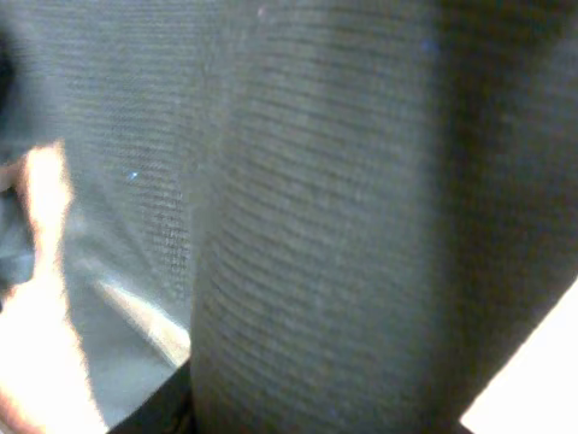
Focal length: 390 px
Q1. I need to know: is pixel column 477, row 87 over 0.031 m from the camera?
A1. yes

Q2. Estimate the camera's range to pixel column 281, row 276. Answer in m. Round it.
A2. 0.07 m

Q3. Say whether pixel column 535, row 52 is located less than 0.1 m from the camera that shot this.
A3. yes

